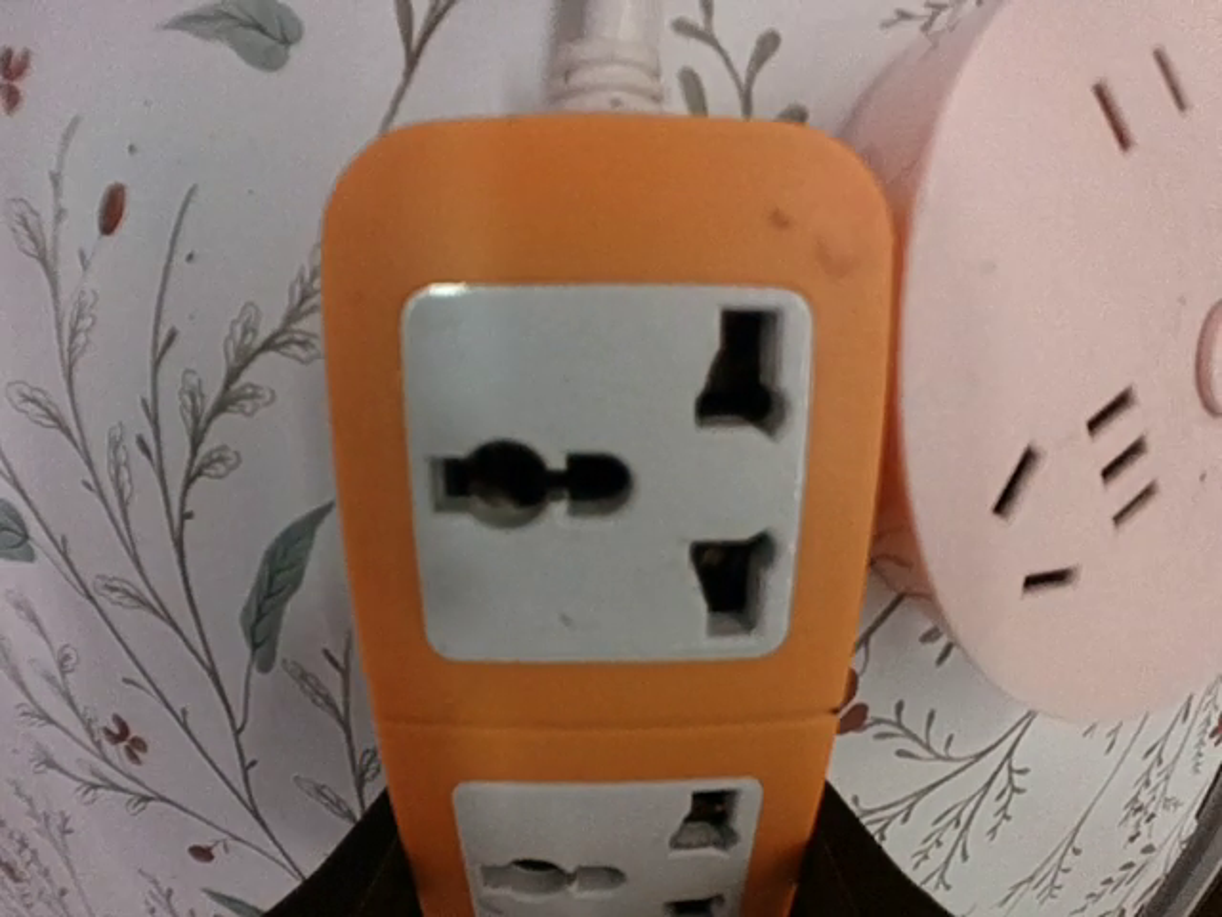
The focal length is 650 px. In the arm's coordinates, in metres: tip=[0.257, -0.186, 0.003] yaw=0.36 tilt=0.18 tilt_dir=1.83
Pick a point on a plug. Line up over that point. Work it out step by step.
Plug: at (608, 325)
Spot straight below the gripper: (607, 786)
Gap right in the image ≈ -0.001 m
Gap up in the image ≈ 0.071 m
Image right, in the arm's axes = (cos(yaw), sin(yaw)) = (cos(0.36), sin(0.36)) = (0.936, 0.352)
Image up, in the arm's axes = (-sin(yaw), cos(yaw)) = (-0.352, 0.936)
Move = gap right * image right + gap up * image up = -0.001 * (0.936, 0.352) + 0.071 * (-0.352, 0.936) = (-0.026, 0.066) m
Target = tip + move = (0.257, -0.186) + (-0.026, 0.066) = (0.231, -0.120) m
Length of the move = sqrt((-0.026)^2 + 0.066^2) = 0.071 m
Lined up to begin with (within 0.02 m)? 0.071 >= 0.02, so no
